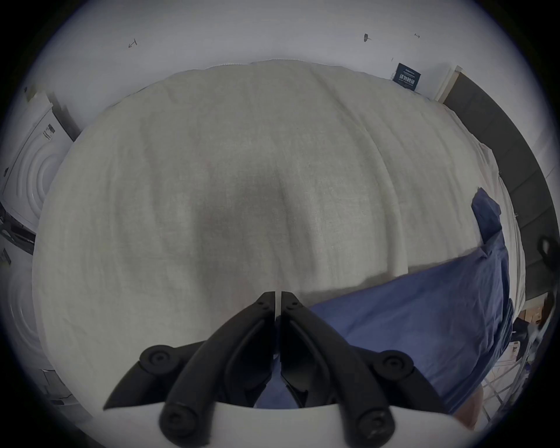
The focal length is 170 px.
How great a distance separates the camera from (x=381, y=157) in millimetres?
196

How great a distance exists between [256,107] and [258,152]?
122 mm

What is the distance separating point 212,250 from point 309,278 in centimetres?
8.9

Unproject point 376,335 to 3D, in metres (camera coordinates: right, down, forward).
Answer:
(0.089, 0.103, 0.113)

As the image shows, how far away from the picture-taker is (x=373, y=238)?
0.151m

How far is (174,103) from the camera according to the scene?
254 mm

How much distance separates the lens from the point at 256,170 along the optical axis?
176mm

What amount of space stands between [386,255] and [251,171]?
169 mm

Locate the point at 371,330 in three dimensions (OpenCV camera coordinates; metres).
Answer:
(0.083, 0.097, 0.116)

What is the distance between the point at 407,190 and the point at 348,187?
0.315ft

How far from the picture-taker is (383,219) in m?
0.159

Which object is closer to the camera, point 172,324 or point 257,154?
point 172,324

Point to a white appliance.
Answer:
(32, 170)

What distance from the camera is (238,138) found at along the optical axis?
0.198m

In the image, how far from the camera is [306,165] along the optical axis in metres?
0.181

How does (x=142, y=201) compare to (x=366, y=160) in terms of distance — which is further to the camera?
(x=366, y=160)

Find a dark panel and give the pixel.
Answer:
[500,145]

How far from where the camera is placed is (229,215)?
0.154 meters

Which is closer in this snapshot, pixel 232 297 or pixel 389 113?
pixel 232 297
